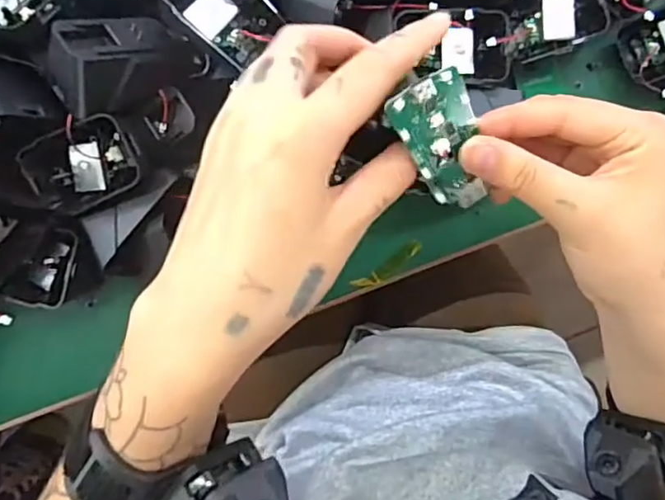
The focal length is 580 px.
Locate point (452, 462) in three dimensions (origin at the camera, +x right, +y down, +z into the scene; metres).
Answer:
(0.072, 0.118, 0.343)

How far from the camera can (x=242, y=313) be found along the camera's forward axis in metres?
0.217

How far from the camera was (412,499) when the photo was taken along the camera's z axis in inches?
13.41

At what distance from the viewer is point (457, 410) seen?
401mm

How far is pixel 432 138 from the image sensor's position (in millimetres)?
227

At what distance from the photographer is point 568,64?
363 millimetres

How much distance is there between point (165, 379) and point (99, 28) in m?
0.196

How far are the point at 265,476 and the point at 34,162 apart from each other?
221 millimetres

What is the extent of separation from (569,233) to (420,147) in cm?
7.2

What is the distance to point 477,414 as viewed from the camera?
0.385 metres

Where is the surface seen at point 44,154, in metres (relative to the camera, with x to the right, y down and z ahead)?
(-0.161, -0.058, 0.352)

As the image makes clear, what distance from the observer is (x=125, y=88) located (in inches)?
12.86

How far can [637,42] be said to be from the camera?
0.347 m

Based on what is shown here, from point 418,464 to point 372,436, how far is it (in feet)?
0.126

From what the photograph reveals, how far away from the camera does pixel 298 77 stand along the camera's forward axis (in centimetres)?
22.6

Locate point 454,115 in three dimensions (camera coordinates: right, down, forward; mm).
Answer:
(50, -55, 224)

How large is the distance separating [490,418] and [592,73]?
0.782ft
